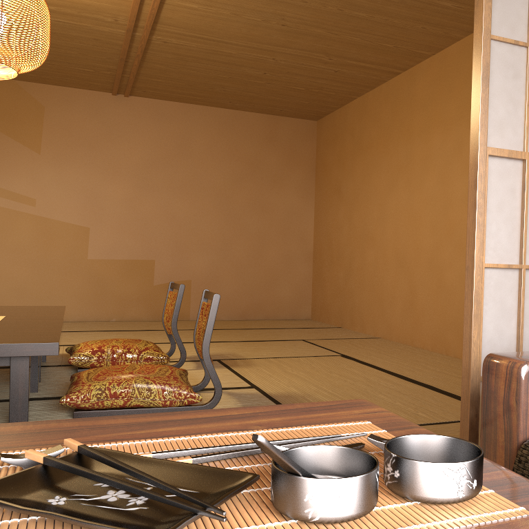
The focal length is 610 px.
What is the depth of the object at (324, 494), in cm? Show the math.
Endpoints: (271, 483), (378, 483)
Actual span ≈ 8.4 cm
Span in pixels = 378 - 271 = 107 px
Distance = focal length × actual span / span in pixels = 610 × 8.4 / 107 = 47.9 cm
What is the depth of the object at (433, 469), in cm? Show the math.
Endpoints: (384, 469), (483, 469)
Actual span ≈ 8.5 cm
Span in pixels = 483 - 384 = 99 px
Distance = focal length × actual span / span in pixels = 610 × 8.5 / 99 = 52.4 cm
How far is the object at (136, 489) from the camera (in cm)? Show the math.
Endpoints: (24, 453), (225, 517)
Actual span ≈ 16.2 cm
Span in pixels = √((225 - 24)² + (517 - 453)²) = 211 px
Distance = focal length × actual span / span in pixels = 610 × 16.2 / 211 = 46.8 cm
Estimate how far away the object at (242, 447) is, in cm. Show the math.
Endpoints: (148, 457), (341, 438)
Actual span ≈ 19.7 cm
Span in pixels = √((341 - 148)² + (457 - 438)²) = 194 px
Distance = focal length × actual span / span in pixels = 610 × 19.7 / 194 = 61.9 cm
